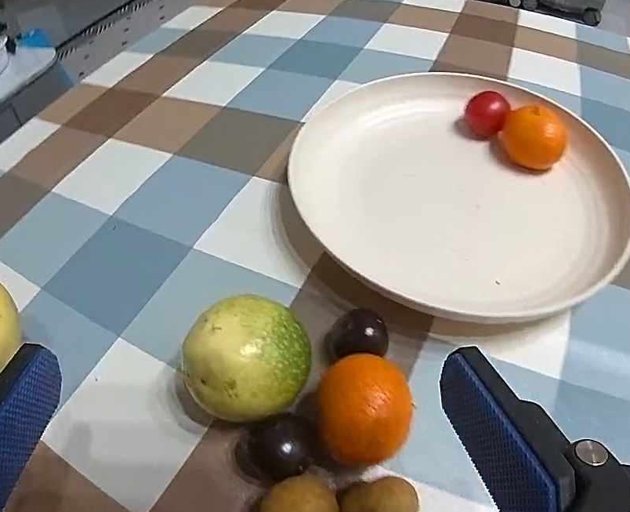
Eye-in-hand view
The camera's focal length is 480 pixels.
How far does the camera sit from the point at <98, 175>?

30.8 cm.

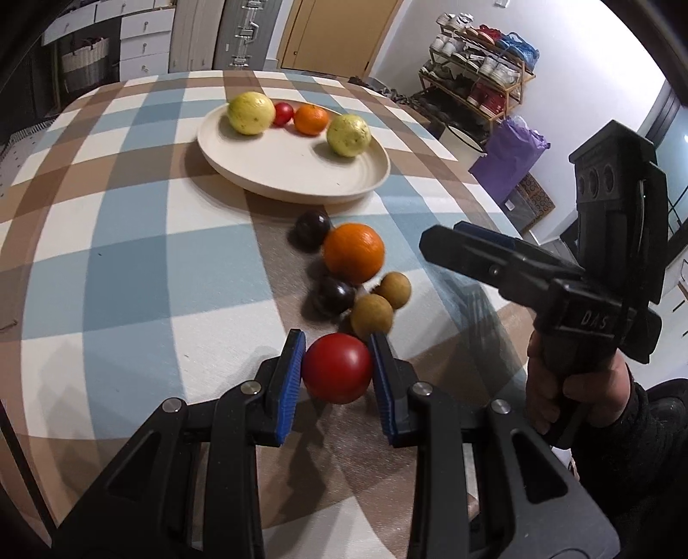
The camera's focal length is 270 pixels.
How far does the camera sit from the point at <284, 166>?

27.1 cm.

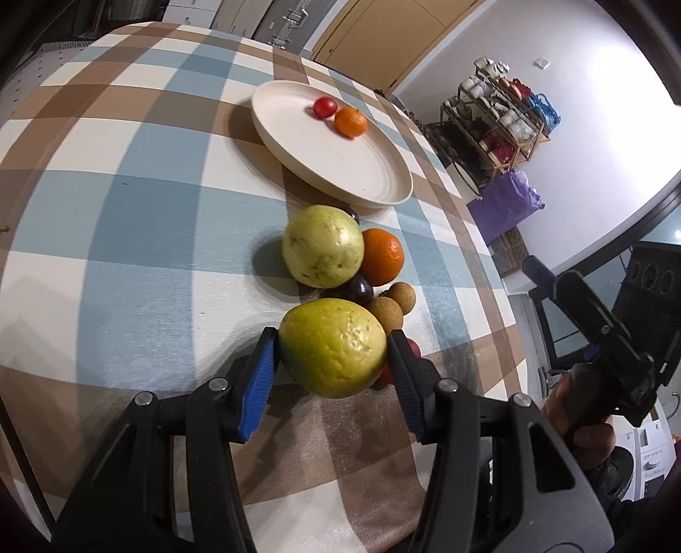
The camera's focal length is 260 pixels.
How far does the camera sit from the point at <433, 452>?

17.8 cm.

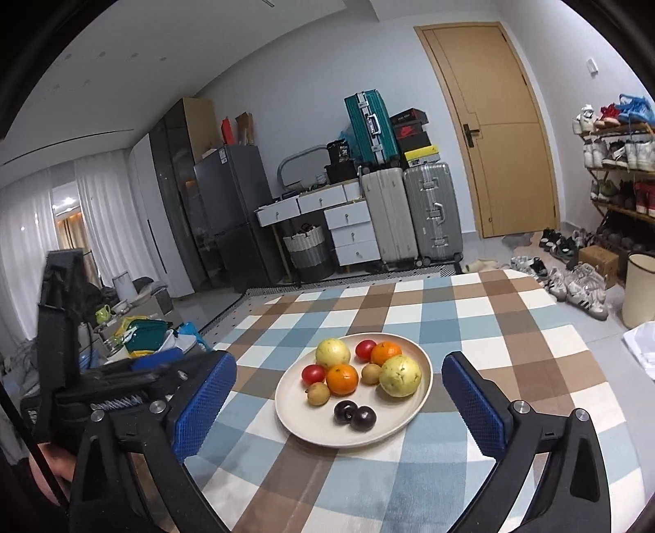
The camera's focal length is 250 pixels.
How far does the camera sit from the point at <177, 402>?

6.6 cm.

